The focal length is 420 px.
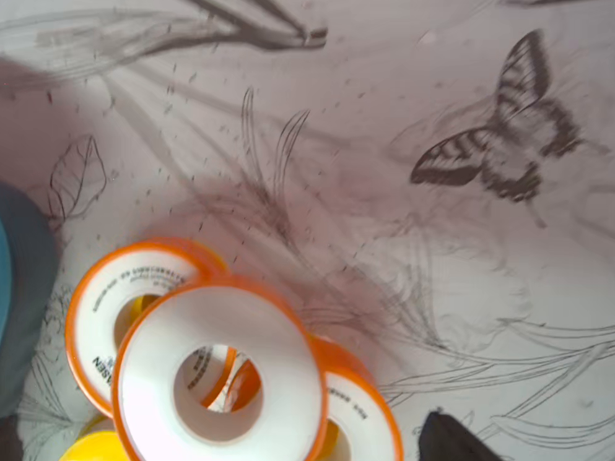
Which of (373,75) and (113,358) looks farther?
(373,75)

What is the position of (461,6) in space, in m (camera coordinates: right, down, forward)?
(0.074, -0.105, 0.223)

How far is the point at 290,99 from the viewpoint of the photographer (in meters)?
0.213

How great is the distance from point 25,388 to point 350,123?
8.26 inches

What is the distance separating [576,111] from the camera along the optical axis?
0.232 m

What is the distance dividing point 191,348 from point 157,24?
0.513ft

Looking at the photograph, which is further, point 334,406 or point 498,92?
point 498,92

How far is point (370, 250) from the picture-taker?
0.220m

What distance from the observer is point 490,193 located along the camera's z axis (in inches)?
8.96

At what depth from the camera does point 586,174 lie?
23.4cm

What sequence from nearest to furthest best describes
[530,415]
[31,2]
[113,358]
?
1. [113,358]
2. [31,2]
3. [530,415]

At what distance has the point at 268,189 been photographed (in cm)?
21.2

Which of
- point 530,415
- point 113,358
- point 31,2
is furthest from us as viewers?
point 530,415

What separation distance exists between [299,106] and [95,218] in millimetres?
119

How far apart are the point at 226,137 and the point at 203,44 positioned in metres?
0.047

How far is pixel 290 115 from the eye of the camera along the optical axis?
0.698ft

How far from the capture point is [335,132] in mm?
216

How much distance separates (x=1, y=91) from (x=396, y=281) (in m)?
0.225

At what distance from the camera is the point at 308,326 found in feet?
0.711

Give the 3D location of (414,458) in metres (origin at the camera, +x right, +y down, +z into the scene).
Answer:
(0.049, 0.104, 0.226)

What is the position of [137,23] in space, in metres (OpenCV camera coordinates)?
(-0.088, -0.102, 0.200)

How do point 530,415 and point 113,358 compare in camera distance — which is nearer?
point 113,358

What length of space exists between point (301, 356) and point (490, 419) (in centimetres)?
13.2
